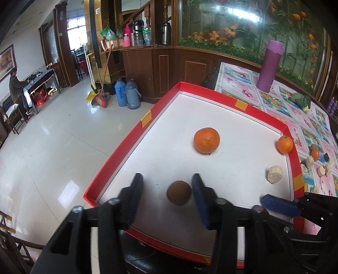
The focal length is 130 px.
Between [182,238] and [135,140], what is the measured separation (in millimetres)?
128

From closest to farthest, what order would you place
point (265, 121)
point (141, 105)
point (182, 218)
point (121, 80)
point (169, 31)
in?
point (182, 218), point (265, 121), point (169, 31), point (121, 80), point (141, 105)

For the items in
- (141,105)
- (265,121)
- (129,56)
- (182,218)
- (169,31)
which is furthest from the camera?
(141,105)

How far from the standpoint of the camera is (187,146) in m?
0.17

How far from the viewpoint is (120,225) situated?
61 millimetres

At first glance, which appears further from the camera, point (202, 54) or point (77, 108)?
point (77, 108)

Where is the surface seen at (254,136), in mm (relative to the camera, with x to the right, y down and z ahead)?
(157, -11, 198)

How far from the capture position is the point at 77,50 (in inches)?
89.30

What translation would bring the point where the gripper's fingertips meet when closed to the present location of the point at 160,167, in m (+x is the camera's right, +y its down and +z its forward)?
(-0.008, -0.005, 0.021)

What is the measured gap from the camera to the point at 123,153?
14.6cm

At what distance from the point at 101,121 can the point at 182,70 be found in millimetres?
1148

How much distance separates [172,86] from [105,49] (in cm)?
108.1

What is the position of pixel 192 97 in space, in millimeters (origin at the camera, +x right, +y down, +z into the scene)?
(52, -97, 262)

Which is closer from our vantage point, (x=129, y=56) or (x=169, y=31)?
(x=169, y=31)

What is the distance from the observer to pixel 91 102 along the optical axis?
1.69 meters

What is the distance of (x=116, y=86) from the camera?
1424mm

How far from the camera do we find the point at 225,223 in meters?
0.06

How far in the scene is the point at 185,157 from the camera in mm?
162

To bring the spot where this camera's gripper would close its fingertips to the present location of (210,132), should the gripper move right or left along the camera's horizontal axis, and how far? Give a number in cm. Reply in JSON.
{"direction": "right", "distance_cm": 5.1}

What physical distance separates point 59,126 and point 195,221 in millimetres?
2133

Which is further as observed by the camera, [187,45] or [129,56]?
[129,56]

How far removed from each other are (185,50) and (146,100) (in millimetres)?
830

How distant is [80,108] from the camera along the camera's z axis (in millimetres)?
1706

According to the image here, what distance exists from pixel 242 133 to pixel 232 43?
1.35 m

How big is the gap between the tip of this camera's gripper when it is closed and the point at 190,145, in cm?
6.3

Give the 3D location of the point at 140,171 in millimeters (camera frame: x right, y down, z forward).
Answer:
(-32, 34, 147)

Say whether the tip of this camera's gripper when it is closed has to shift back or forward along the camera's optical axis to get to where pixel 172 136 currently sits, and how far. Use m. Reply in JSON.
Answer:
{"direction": "forward", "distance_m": 0.054}
